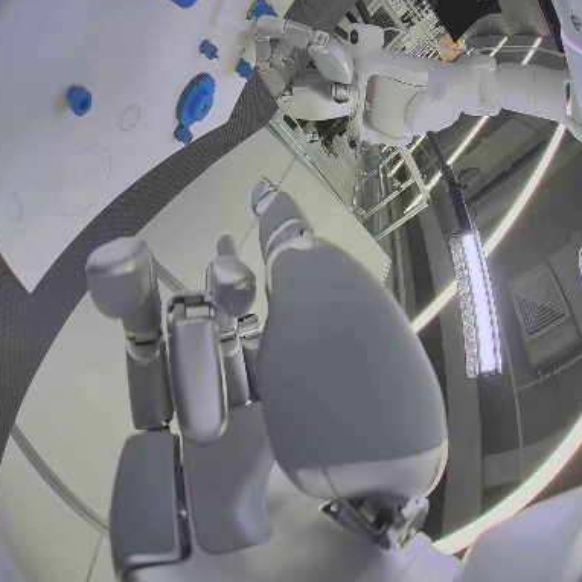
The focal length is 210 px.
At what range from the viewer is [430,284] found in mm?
2269

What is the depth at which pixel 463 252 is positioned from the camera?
547 mm

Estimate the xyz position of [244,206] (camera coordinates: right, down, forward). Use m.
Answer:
(-0.290, -0.421, 1.225)

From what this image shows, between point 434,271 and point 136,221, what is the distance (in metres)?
2.897

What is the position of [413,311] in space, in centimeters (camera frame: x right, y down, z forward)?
(153.5, 22.1, 232.9)

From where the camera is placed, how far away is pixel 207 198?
1065 millimetres

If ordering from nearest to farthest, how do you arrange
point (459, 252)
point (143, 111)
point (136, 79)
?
point (136, 79), point (143, 111), point (459, 252)

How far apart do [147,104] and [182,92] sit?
56mm

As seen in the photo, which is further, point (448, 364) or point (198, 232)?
point (448, 364)

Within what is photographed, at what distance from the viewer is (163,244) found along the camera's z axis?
2.968ft

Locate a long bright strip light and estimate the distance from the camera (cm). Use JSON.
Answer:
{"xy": [471, 300], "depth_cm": 51.2}

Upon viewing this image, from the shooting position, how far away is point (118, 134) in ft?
0.433

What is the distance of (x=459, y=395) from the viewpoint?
171.4cm

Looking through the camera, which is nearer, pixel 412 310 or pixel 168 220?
pixel 168 220

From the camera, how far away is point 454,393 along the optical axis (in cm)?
177.1

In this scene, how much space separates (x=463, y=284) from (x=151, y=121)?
819 mm

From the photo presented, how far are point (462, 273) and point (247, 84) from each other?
0.744m

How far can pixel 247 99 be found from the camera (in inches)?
15.11
